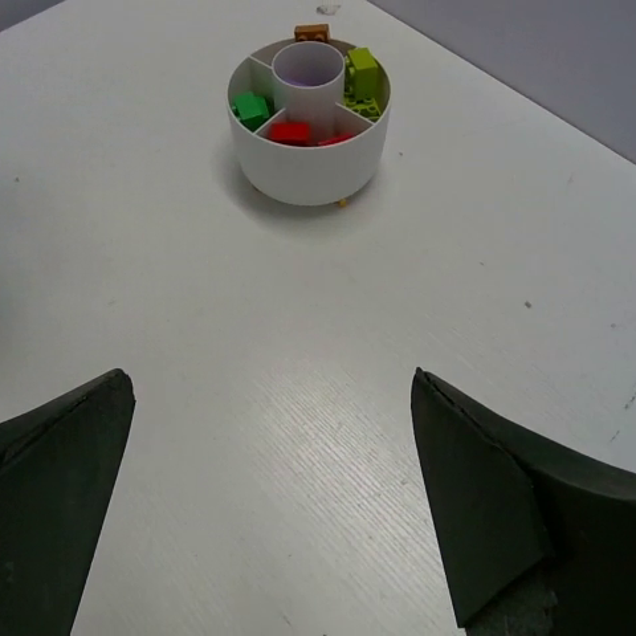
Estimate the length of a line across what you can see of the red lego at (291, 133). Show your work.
Real size: about 3.4 cm
Opposite edges: (269, 133), (309, 133)
Apparent size = 309 - 269 = 40 px
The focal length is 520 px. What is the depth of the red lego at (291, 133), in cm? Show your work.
Depth = focal length * real size / apparent size = 520 * 3.4 / 40 = 44.2 cm
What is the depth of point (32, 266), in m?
0.499
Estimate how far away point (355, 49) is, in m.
0.472
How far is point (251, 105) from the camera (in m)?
0.459
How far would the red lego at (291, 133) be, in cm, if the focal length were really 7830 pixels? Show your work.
Depth = focal length * real size / apparent size = 7830 * 3.4 / 40 = 665.5 cm
